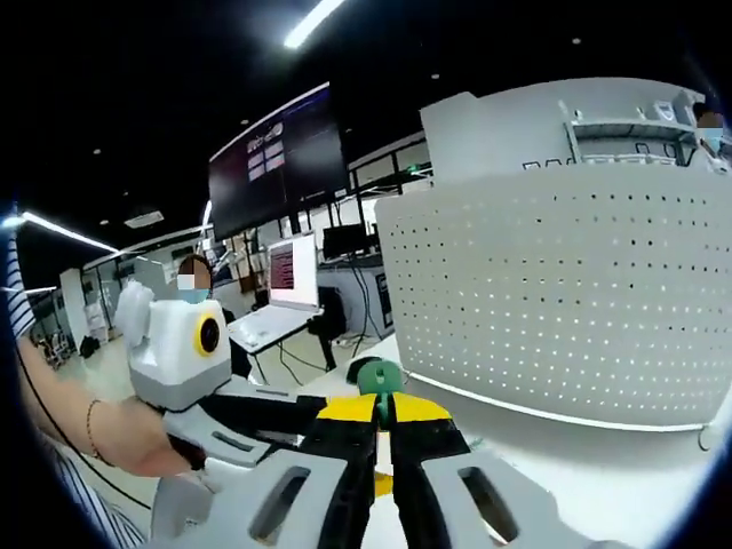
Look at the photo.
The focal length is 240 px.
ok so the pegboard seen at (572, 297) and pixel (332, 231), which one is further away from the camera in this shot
Pixel (332, 231).
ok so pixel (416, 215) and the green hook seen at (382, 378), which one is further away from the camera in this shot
Pixel (416, 215).
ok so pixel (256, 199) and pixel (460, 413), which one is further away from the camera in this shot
Pixel (256, 199).
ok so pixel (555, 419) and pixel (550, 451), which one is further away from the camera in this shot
Pixel (555, 419).
